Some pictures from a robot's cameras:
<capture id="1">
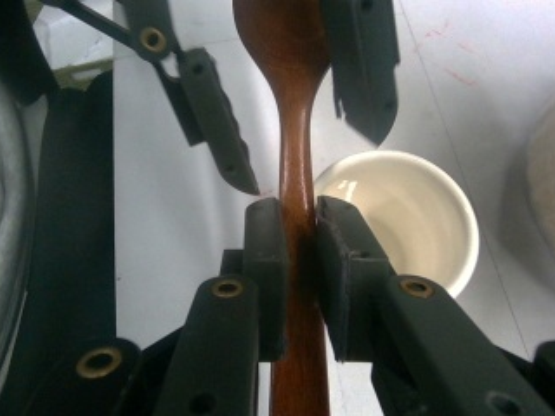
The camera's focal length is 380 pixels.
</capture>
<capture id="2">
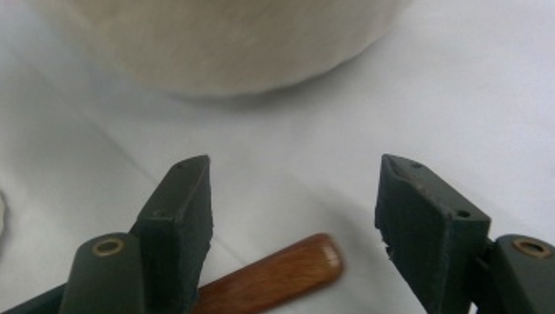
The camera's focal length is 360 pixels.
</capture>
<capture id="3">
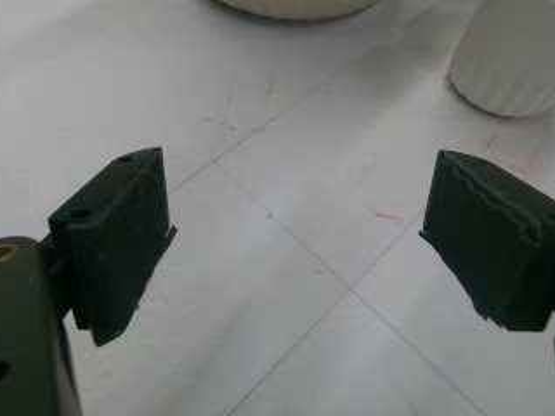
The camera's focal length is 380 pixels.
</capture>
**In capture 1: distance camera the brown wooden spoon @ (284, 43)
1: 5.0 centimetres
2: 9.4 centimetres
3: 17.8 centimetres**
2

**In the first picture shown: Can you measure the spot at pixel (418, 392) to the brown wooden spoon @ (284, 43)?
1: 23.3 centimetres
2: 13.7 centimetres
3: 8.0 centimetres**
3

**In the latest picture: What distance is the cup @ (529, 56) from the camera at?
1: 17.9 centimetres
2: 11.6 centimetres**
1

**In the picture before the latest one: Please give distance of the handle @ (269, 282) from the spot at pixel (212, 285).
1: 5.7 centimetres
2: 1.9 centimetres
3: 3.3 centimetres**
2

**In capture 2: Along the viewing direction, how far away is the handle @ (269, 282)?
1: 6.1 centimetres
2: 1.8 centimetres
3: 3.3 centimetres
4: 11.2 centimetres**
4

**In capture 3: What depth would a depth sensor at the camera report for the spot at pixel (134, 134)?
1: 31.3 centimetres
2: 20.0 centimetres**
2

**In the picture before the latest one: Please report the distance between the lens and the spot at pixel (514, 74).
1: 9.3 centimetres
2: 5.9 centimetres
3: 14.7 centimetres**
3

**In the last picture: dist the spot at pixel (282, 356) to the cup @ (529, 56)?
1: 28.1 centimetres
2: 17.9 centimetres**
2

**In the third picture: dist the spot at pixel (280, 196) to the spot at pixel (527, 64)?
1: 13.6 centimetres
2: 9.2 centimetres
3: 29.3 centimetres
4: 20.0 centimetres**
1

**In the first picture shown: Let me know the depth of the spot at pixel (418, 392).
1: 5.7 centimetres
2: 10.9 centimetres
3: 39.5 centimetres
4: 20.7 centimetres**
1

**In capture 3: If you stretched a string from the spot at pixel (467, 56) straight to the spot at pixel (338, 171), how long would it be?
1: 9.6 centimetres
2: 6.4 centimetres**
1

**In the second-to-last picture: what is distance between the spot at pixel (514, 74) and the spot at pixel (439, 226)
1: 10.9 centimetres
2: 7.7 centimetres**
1

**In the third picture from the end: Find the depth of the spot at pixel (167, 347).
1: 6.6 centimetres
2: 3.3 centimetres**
1

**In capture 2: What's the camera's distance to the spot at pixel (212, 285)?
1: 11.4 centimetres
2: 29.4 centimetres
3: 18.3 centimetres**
1

